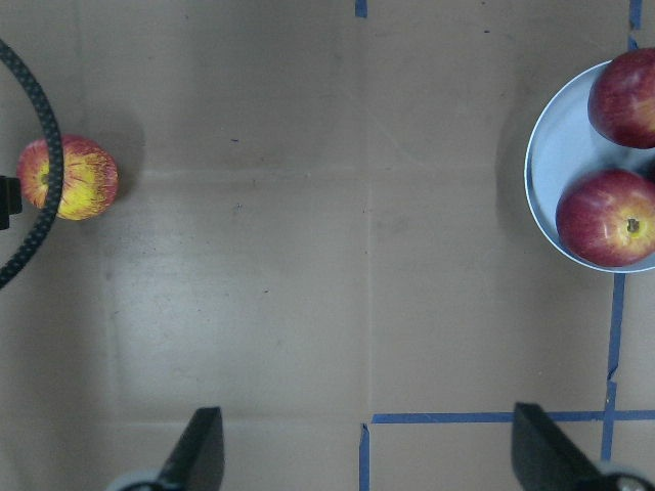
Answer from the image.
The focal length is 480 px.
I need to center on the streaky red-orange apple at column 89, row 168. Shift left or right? left
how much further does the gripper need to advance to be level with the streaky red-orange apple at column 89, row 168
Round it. 23 cm
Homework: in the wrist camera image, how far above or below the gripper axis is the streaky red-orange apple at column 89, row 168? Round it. up by 10 cm
